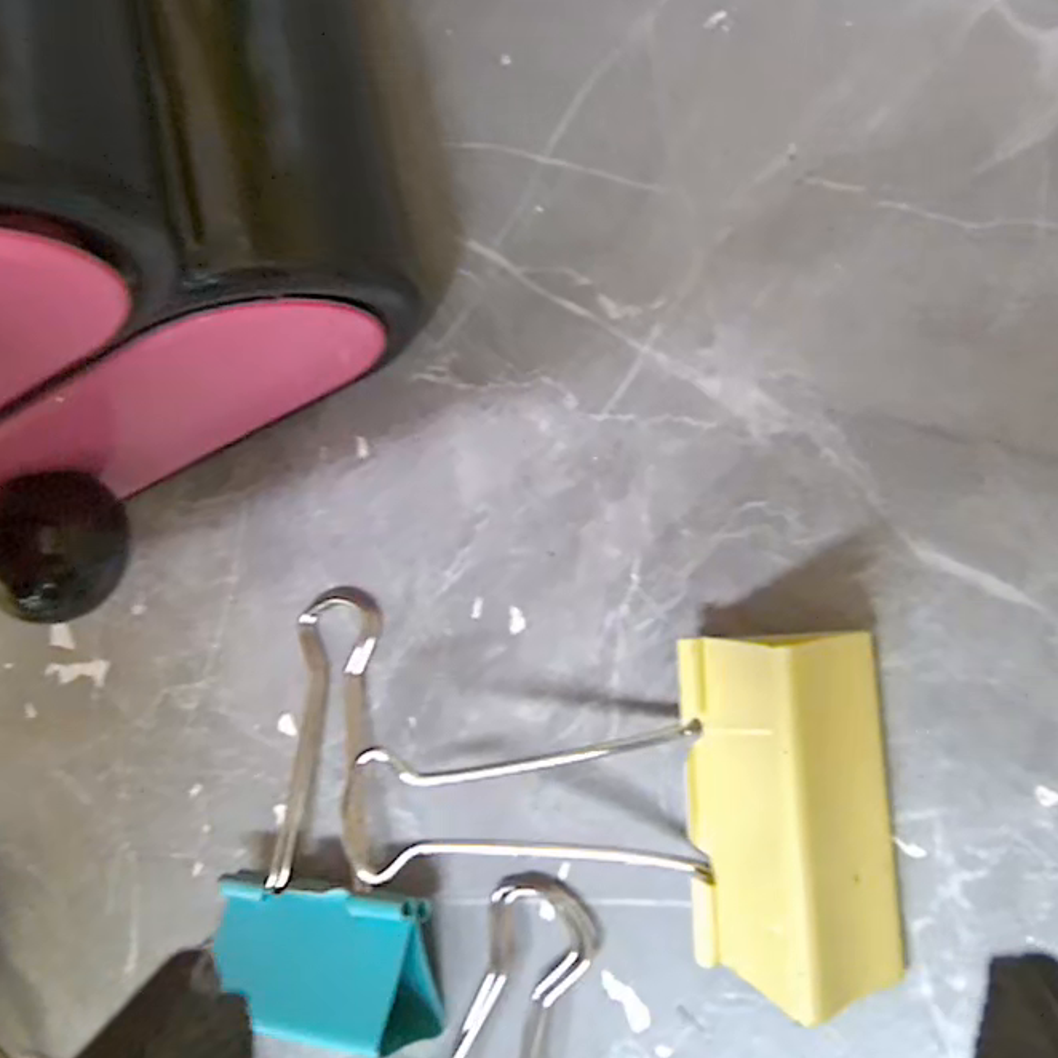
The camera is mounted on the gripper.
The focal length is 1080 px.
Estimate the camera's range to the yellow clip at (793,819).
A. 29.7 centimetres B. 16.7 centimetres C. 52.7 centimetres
B

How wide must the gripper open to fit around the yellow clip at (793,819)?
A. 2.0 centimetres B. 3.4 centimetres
B

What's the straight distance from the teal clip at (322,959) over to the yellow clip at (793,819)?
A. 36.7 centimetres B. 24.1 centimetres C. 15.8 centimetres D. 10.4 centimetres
D

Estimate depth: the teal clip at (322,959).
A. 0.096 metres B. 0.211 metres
B

